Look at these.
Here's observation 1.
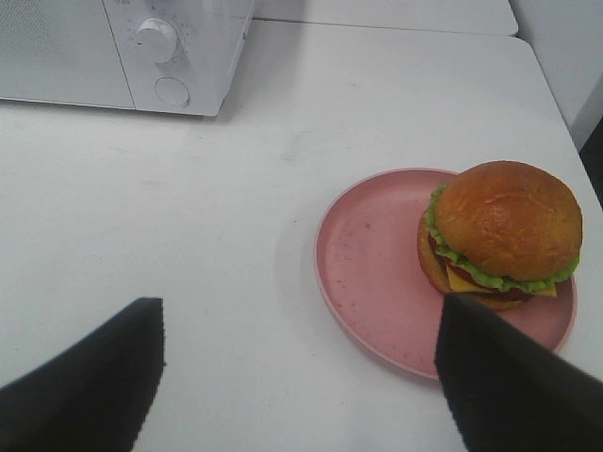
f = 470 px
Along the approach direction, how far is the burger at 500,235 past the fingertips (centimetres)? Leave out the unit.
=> 20.8
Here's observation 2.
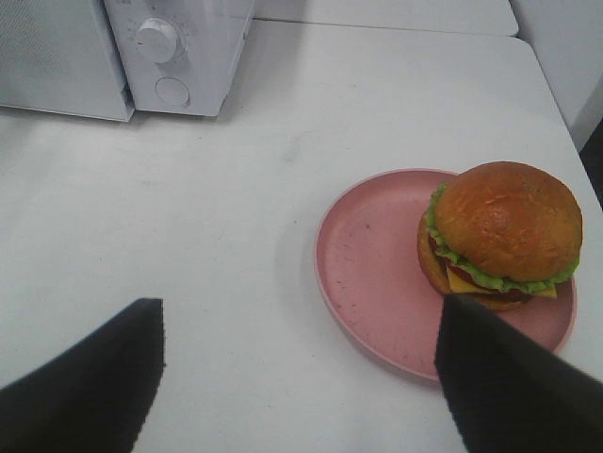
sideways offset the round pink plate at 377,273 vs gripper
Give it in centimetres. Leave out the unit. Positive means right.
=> +7.1
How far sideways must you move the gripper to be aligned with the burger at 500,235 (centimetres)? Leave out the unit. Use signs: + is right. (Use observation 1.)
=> +14.8
